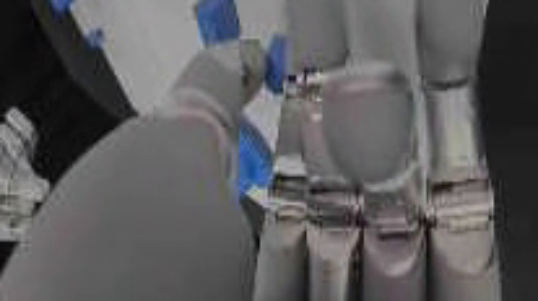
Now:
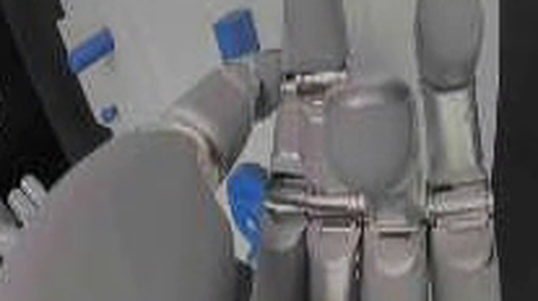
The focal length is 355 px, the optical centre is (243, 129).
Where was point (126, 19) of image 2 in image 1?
out of view
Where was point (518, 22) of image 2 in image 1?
[495, 76]
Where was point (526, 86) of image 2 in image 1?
[492, 129]
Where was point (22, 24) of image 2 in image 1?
out of view
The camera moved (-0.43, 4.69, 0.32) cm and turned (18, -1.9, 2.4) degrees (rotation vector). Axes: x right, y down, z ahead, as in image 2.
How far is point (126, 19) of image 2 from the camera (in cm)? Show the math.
Same point in image 1: out of view, so can't triangulate
Depth ~ 25.1 cm
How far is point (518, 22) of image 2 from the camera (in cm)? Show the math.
Same point in image 1: (495, 76)
Lens distortion: too large to triangulate
Depth ~ 10.5 cm
